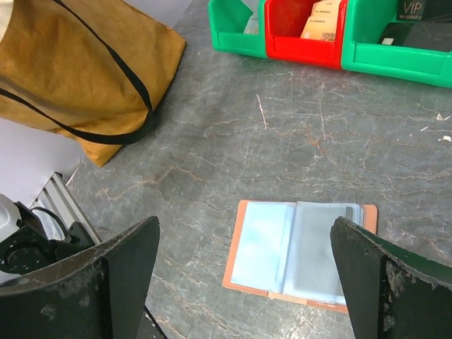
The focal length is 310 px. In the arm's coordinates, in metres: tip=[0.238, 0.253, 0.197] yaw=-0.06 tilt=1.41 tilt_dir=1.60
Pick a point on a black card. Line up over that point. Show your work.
Black card: pixel (423, 35)
Where the gripper would land: (342, 284)
Offset right in the image ~ 0.135 m
Offset up in the image ~ 0.248 m
Image right, in the arm's axes = (cos(yaw), sin(yaw)) = (cos(-0.06), sin(-0.06)) = (0.998, -0.060)
Image up, in the arm's axes = (-sin(yaw), cos(yaw)) = (0.060, 0.998)
Move = offset right * image right + offset up * image up = 0.135 * (0.998, -0.060) + 0.248 * (0.060, 0.998) = (0.150, 0.239) m
Goal = tip + move = (0.238, 0.253) + (0.150, 0.239) = (0.388, 0.492) m
Distance to move = sqrt(0.150**2 + 0.239**2) = 0.282 m
Lined up to begin with (within 0.02 m)? 0.282 >= 0.02, so no
